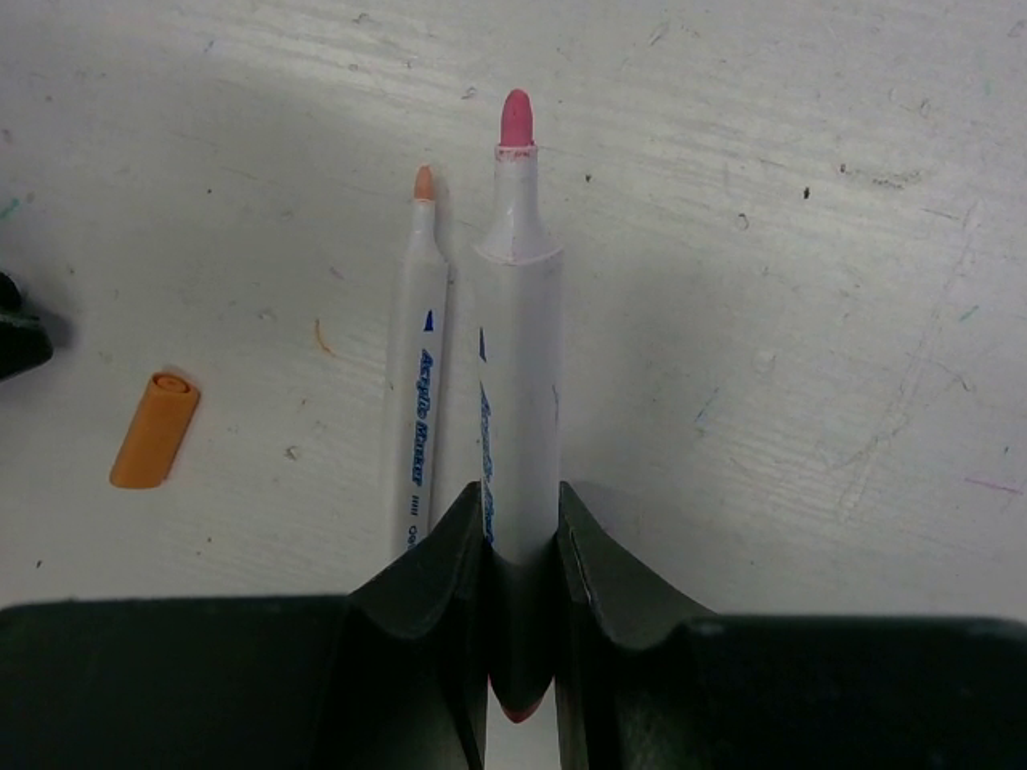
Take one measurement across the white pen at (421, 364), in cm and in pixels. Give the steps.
True size ≈ 1.3 cm
Edges: (386, 361), (442, 366)
Size in the image = √((442 − 386)² + (366 − 361)²) = 56 px
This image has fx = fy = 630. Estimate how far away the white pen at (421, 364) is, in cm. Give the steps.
Depth = focal length × true size ÷ size in the image = 630 × 1.3 ÷ 56 = 14.6 cm
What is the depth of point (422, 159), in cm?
14.3
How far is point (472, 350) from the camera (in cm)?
14.9
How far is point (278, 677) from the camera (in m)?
0.03
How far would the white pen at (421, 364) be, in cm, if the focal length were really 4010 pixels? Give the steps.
Depth = focal length × true size ÷ size in the image = 4010 × 1.3 ÷ 56 = 93.1 cm
